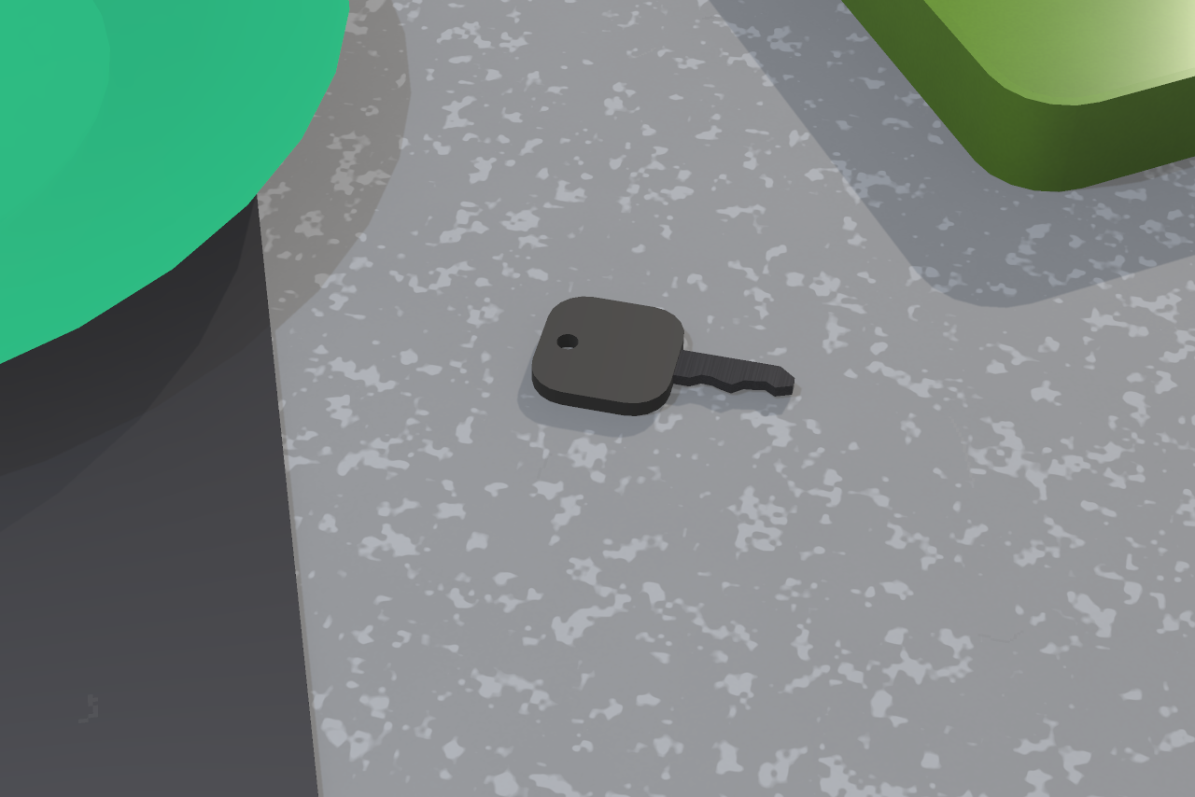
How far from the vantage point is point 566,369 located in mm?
410

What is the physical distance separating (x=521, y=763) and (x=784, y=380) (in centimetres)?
9.4

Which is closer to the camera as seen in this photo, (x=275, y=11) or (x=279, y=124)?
(x=279, y=124)

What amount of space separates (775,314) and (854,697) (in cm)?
8.9

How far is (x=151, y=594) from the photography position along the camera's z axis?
375 mm

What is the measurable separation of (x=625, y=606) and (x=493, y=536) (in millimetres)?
27

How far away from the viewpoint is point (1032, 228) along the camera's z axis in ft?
1.453

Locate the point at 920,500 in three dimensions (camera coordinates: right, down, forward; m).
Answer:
(0.056, 0.018, 0.393)

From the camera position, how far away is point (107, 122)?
1.486ft

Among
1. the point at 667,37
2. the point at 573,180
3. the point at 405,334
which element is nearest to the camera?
the point at 405,334

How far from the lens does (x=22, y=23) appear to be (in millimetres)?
478

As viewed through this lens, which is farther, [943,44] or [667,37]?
[667,37]

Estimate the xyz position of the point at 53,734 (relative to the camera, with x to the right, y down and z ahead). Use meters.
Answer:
(-0.085, 0.052, 0.355)

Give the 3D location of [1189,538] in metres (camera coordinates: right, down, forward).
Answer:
(0.101, 0.024, 0.387)

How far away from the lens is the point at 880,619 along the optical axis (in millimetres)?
374

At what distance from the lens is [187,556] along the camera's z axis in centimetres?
38.0

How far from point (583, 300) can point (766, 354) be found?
1.39 inches

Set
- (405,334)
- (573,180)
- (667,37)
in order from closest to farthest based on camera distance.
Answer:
1. (405,334)
2. (573,180)
3. (667,37)

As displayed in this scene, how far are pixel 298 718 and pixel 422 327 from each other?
92 millimetres

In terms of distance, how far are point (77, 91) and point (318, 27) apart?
5.3 centimetres

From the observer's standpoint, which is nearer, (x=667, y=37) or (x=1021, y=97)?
(x=1021, y=97)

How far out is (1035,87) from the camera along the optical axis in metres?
0.469

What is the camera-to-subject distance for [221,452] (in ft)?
1.303
